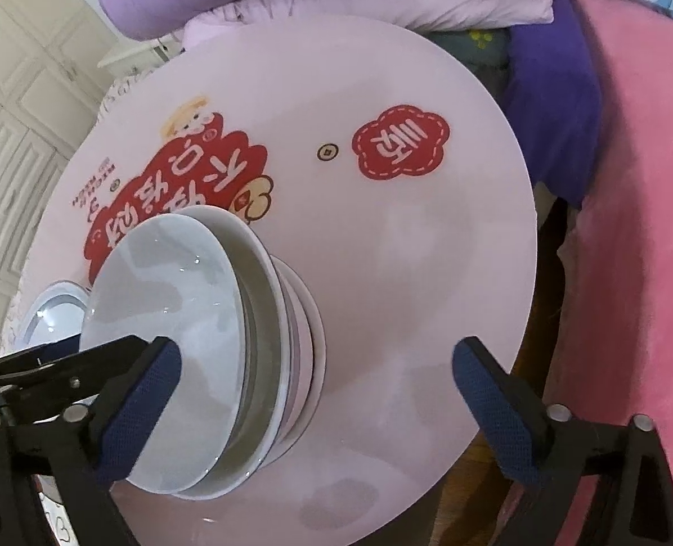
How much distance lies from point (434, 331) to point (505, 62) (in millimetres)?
689

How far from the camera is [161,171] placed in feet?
1.02

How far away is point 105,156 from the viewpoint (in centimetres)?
36.7

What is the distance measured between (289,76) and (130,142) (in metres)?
0.22

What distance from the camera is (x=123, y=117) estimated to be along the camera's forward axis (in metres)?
0.39

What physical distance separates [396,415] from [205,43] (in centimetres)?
51.4

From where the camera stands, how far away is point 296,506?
0.579 ft

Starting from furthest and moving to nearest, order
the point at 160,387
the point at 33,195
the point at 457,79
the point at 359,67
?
the point at 33,195 > the point at 359,67 > the point at 457,79 > the point at 160,387

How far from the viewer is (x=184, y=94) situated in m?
0.35

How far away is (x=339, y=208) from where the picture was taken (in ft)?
0.78

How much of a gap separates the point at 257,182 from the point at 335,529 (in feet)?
0.84

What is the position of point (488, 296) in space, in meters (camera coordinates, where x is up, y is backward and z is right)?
(-0.015, -0.188, 0.088)

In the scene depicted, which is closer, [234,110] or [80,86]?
[234,110]

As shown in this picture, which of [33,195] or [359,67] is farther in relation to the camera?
[33,195]

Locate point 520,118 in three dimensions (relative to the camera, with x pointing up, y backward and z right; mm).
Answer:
(232, -447, 293)

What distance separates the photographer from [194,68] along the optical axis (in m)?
0.37

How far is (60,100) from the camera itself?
1265mm
